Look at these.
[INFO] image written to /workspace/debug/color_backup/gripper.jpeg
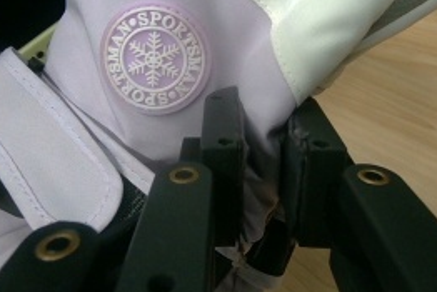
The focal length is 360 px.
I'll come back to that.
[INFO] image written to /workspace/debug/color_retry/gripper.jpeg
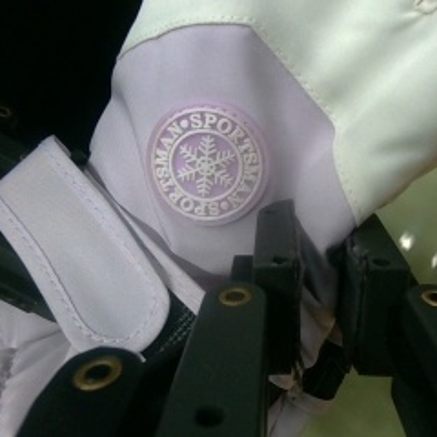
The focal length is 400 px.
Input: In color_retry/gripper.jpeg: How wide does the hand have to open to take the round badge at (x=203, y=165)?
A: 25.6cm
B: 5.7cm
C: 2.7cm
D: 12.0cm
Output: C
